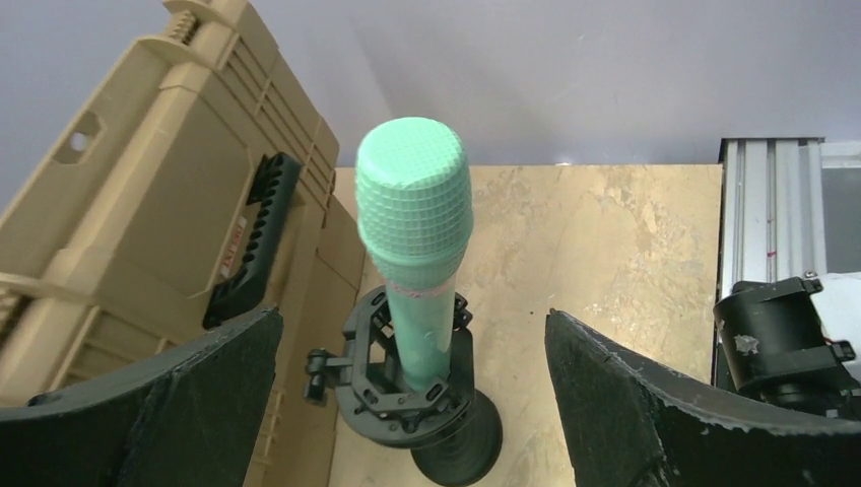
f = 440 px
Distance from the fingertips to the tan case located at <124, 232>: eight inches.
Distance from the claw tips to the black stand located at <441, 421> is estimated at five inches.
